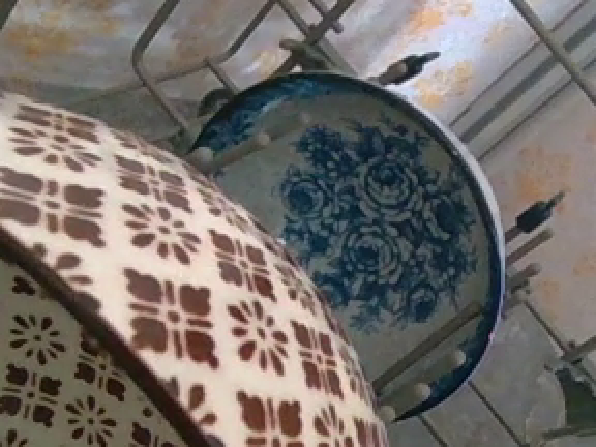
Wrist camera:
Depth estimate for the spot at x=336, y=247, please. ~305 mm
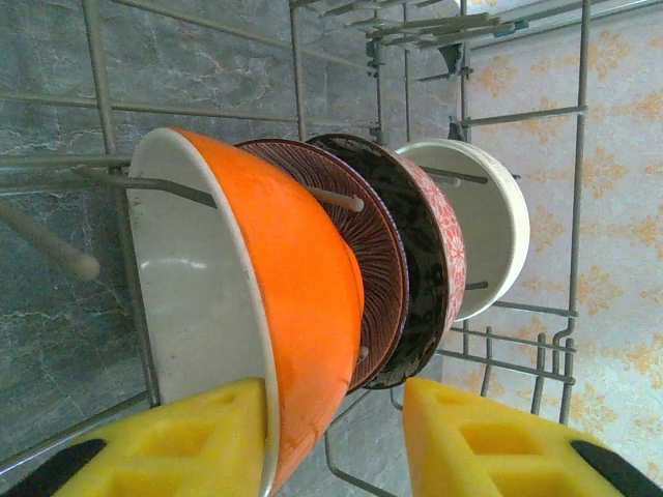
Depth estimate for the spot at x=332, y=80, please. ~309 mm
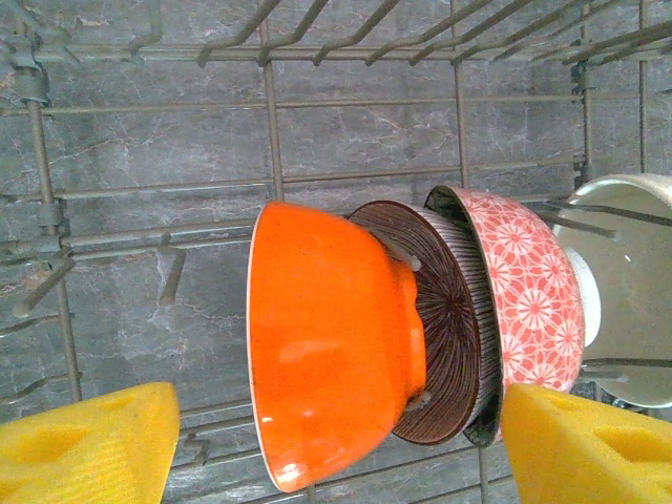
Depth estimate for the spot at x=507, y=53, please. ~275 mm
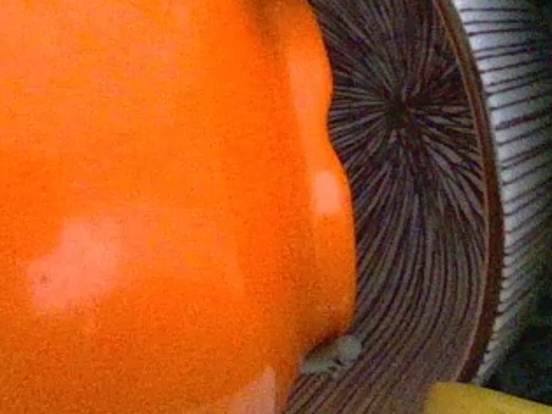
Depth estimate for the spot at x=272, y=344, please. ~77 mm
